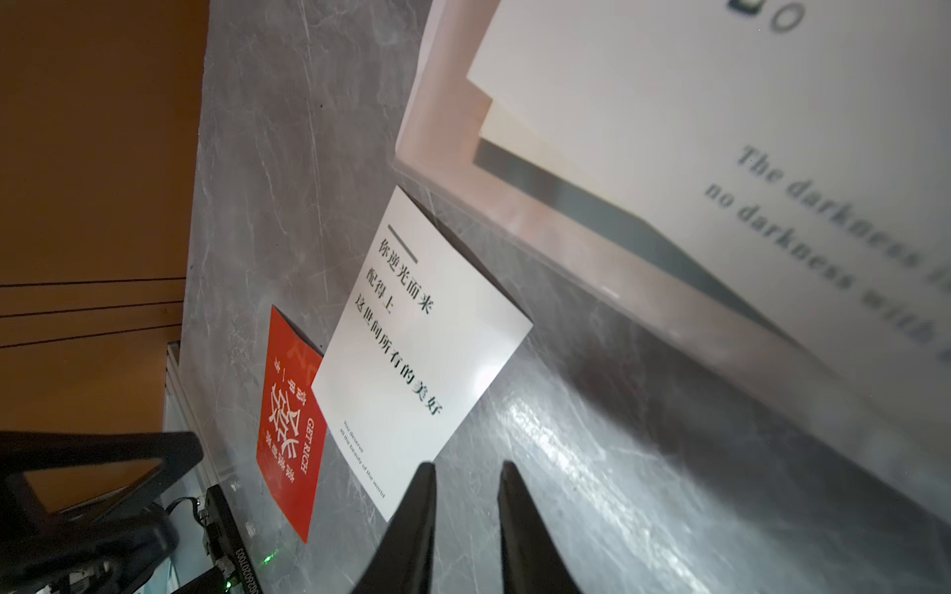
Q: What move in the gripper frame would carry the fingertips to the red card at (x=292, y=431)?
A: left by 5.1 in, down by 4.3 in, forward by 4.4 in
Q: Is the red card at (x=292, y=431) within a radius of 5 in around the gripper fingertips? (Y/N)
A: N
